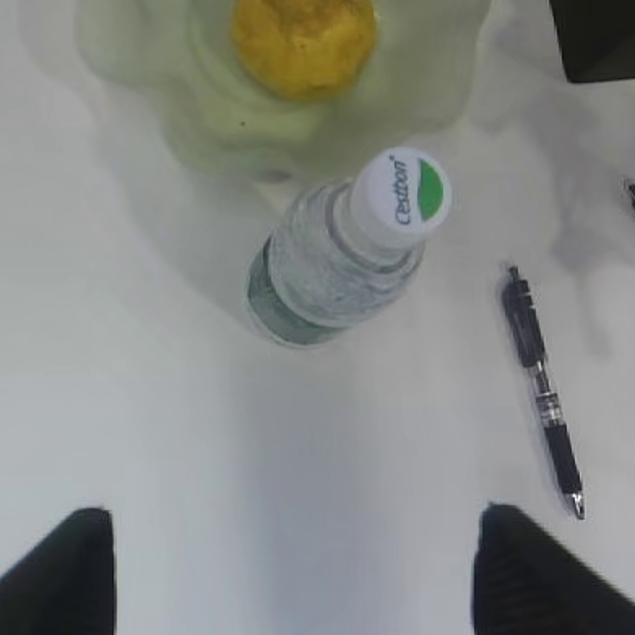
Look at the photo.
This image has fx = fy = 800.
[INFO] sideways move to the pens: 6 inches right.
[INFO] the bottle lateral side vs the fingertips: Right.
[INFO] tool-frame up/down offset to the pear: 3 inches up.
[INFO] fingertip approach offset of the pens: 13 inches.
